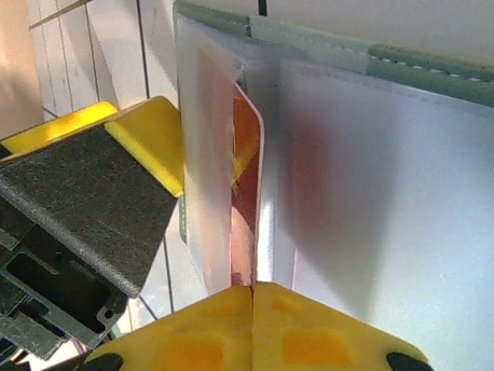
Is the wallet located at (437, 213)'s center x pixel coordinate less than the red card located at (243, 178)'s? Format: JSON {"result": "no"}
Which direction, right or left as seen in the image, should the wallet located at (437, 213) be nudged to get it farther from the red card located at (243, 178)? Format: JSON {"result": "right"}
